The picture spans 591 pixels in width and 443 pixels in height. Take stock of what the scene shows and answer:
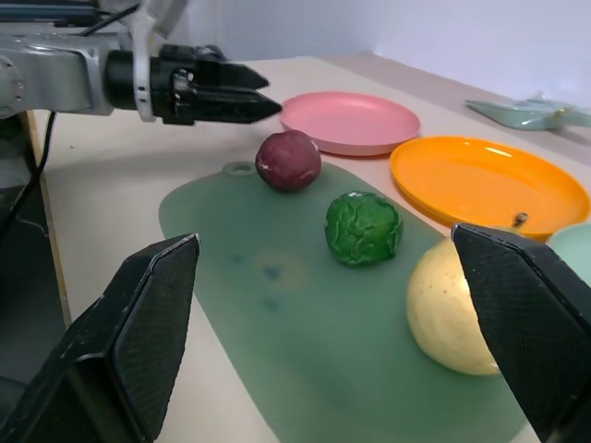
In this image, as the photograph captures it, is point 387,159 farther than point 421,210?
Yes

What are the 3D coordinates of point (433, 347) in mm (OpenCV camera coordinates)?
(78, 69, 199)

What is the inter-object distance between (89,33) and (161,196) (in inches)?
5.76

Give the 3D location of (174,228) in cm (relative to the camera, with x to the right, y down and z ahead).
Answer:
(-9.9, 0.5, 30.7)

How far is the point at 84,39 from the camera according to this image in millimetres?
283

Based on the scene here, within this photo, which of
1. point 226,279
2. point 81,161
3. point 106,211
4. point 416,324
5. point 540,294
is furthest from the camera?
point 81,161

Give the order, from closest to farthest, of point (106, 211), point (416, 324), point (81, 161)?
1. point (416, 324)
2. point (106, 211)
3. point (81, 161)

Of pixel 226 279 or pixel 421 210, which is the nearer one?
pixel 226 279

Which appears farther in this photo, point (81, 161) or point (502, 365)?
point (81, 161)

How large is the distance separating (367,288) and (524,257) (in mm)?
195

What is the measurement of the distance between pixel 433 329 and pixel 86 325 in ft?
0.579

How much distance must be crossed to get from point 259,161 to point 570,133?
0.509m

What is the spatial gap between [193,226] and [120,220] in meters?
0.066

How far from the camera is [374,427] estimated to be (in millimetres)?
184

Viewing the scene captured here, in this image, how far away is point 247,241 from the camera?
0.980 feet

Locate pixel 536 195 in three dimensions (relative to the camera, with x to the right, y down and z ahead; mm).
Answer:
(257, -29, 377)

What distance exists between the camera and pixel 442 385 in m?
0.203

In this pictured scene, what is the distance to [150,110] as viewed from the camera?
29.6 cm

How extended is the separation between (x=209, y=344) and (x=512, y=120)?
0.574 meters

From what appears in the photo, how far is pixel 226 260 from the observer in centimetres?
27.9

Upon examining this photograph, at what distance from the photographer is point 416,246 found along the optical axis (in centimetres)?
30.3

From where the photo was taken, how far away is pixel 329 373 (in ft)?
0.680

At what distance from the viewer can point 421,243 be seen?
0.307m
